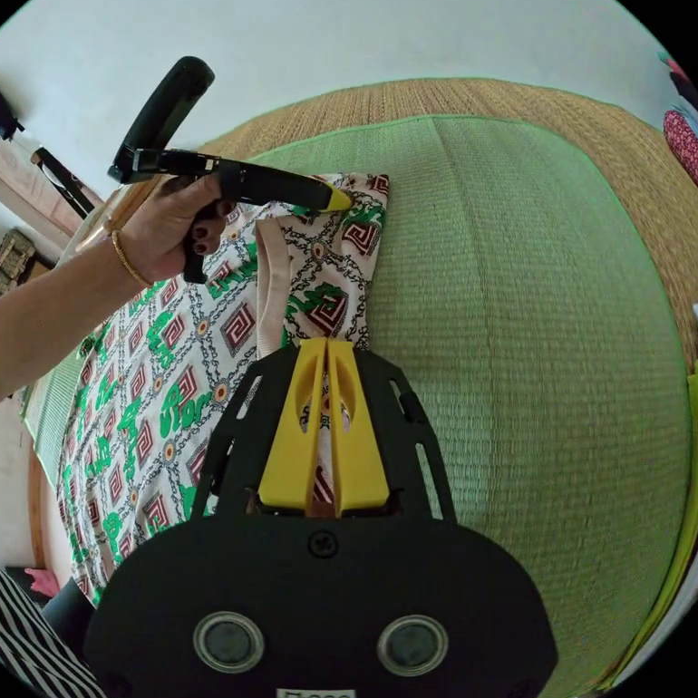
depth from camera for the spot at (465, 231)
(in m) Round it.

0.21 m

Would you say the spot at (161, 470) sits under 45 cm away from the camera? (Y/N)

Y

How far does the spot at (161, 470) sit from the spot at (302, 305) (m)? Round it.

0.23 m

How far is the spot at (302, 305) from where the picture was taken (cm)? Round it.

22 cm

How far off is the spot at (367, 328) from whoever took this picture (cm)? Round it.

20 cm

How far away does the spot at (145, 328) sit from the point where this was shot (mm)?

306 mm

